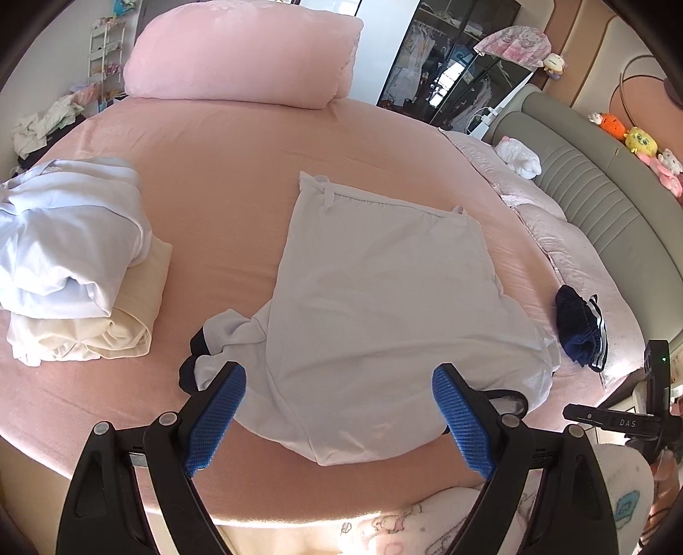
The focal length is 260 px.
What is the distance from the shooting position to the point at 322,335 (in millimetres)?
235

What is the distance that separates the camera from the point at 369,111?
0.918 metres

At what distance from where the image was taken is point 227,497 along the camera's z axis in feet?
0.457

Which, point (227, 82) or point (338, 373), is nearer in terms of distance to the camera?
point (338, 373)

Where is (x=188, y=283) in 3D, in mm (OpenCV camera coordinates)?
(-154, -8, 241)

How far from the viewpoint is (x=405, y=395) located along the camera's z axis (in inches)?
8.35

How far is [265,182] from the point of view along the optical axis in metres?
0.384

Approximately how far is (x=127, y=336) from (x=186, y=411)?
131 millimetres

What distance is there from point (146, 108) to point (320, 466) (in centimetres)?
97.9

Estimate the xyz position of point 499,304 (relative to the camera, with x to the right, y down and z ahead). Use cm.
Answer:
(24.6, 2.0, 34.6)

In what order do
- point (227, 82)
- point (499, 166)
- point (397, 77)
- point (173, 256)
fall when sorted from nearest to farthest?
point (173, 256)
point (227, 82)
point (499, 166)
point (397, 77)

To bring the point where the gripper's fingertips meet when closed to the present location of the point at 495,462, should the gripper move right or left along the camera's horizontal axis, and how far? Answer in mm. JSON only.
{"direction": "right", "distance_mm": 45}

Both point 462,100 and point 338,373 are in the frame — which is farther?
point 462,100

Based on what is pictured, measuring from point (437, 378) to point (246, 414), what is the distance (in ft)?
0.447

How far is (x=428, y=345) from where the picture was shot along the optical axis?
0.269m

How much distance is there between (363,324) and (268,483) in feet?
0.564

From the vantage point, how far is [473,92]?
151.7cm

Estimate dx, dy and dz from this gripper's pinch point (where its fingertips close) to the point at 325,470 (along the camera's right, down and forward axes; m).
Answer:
(-0.009, 0.108, 0.044)

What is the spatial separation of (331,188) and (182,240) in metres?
0.249

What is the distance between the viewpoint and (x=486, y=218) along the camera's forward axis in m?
0.574

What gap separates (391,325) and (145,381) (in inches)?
9.67

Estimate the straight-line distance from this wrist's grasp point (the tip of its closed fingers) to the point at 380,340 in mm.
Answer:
130

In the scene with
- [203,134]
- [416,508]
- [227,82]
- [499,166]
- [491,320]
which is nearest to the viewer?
[416,508]

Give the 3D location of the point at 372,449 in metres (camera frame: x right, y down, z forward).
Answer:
(0.026, 0.120, 0.172)

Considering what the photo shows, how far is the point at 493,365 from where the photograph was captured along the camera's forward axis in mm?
262

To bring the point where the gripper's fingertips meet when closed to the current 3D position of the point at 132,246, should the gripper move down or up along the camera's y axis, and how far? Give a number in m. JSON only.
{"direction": "up", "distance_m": 0.065}

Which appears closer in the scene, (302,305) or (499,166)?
(302,305)
